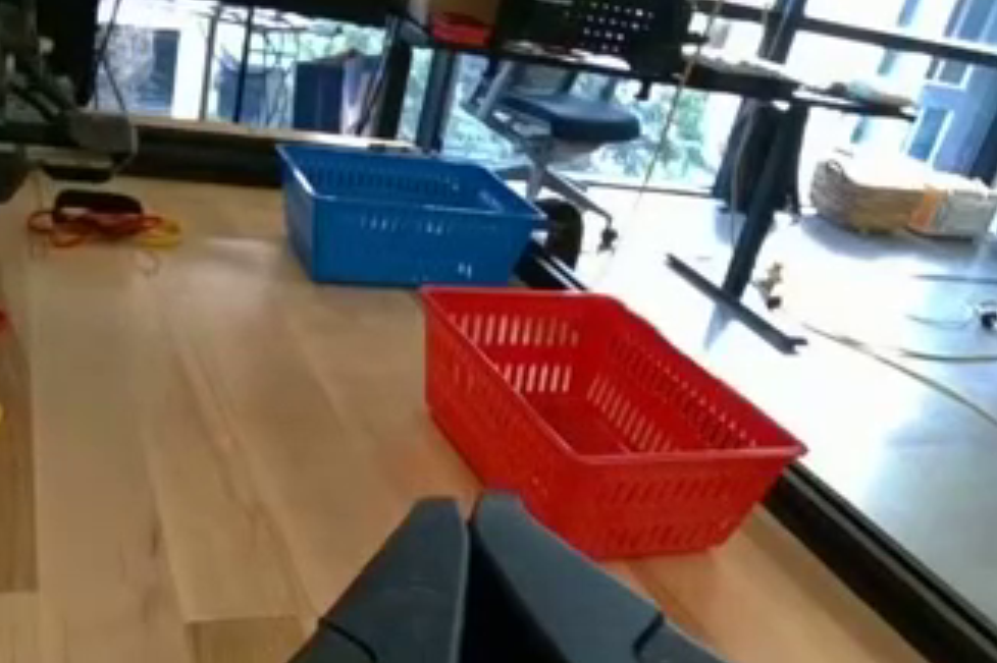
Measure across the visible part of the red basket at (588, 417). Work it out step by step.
Real size ≈ 16.7 cm
Edge pixels: (423, 292), (730, 529)
Apparent size = √((730 − 423)² + (529 − 292)²) = 388 px
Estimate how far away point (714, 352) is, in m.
2.954
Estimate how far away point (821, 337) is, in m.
3.236
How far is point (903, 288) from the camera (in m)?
3.959
